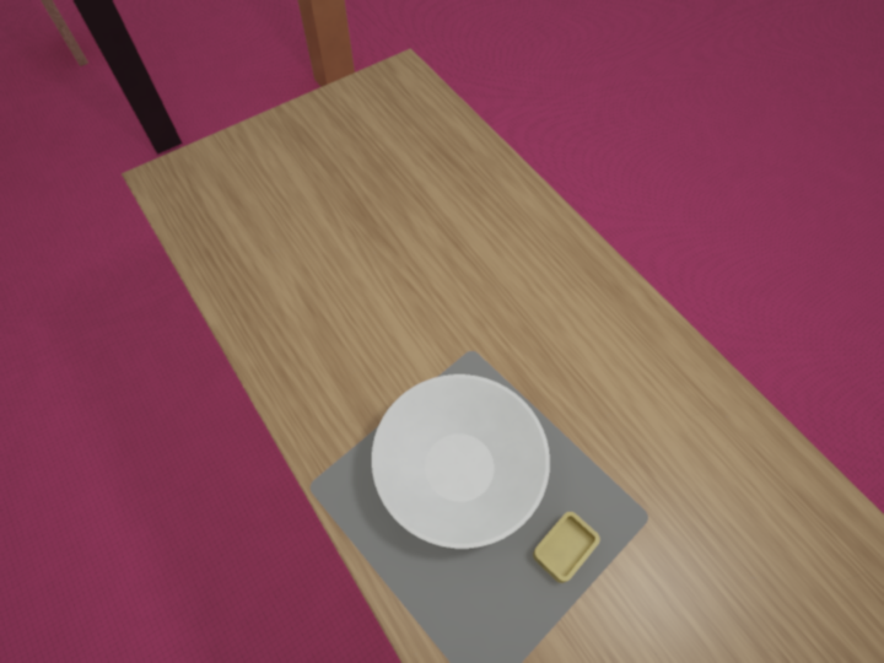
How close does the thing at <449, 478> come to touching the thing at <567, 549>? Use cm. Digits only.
4.7

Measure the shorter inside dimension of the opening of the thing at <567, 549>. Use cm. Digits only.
4.3

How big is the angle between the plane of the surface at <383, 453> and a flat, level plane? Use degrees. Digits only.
40

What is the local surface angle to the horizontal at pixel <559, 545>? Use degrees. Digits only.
0

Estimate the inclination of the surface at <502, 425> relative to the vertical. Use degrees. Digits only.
50

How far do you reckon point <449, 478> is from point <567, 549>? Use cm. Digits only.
17.6

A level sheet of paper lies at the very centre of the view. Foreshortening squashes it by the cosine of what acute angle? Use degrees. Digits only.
29

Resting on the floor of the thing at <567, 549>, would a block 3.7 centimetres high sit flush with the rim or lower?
no

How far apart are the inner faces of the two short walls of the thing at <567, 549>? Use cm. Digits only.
6.6

